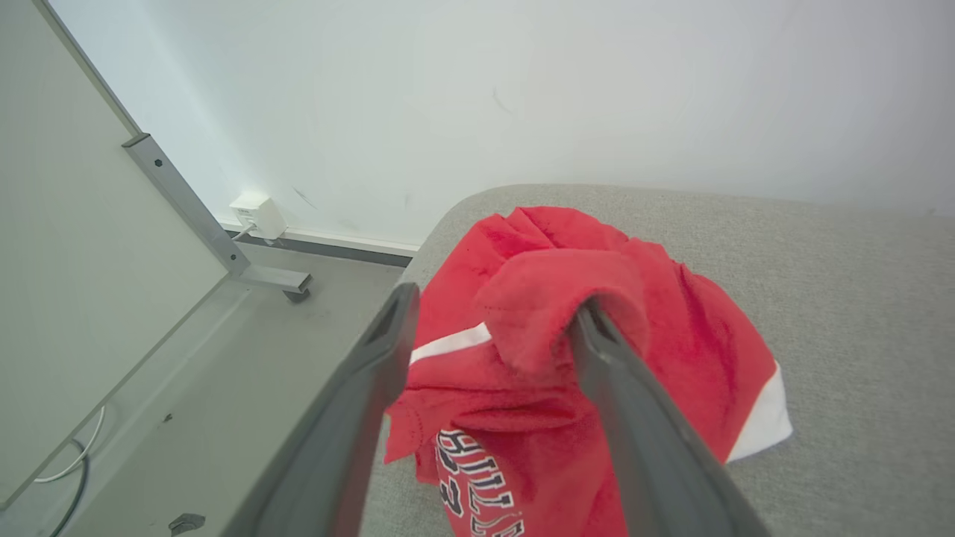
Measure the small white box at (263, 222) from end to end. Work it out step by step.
True size ≈ 11.3 cm
Endpoints: (245, 193), (274, 239)
Apparent size = √((274 - 245)² + (239 - 193)²) = 54 px
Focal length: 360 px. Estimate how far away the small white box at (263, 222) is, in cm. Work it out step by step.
Depth = focal length × true size / apparent size = 360 × 11.3 / 54 = 75.3 cm
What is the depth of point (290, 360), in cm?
69.6
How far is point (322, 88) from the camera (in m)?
0.544
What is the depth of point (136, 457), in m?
0.593
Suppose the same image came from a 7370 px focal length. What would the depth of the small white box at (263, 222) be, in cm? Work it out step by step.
Depth = focal length × true size / apparent size = 7370 × 11.3 / 54 = 1542.2 cm
